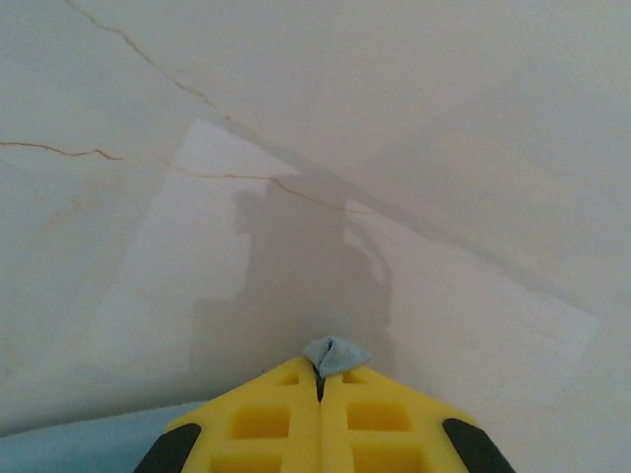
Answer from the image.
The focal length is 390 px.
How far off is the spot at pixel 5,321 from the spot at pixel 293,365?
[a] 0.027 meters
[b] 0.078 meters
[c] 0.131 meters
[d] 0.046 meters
b
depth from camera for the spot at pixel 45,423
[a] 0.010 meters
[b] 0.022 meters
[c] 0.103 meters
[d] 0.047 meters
c
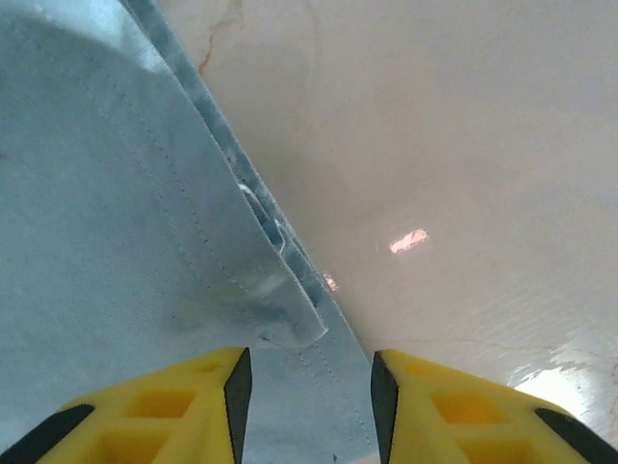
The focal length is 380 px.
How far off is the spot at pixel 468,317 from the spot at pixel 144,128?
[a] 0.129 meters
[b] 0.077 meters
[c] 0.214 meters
a
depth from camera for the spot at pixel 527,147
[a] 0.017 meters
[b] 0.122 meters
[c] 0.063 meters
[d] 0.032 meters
b
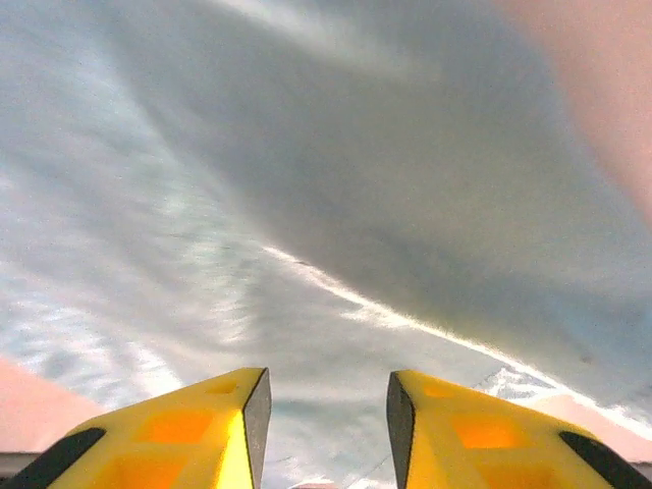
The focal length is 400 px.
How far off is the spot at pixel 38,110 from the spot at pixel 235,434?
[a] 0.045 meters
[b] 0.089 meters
b
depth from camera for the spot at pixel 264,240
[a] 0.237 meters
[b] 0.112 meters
b
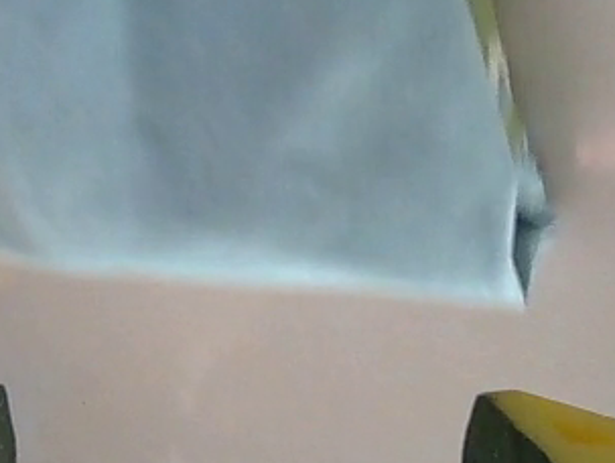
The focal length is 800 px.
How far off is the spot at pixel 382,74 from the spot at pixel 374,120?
0.011 meters.
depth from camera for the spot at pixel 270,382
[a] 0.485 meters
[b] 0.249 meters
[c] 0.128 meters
b
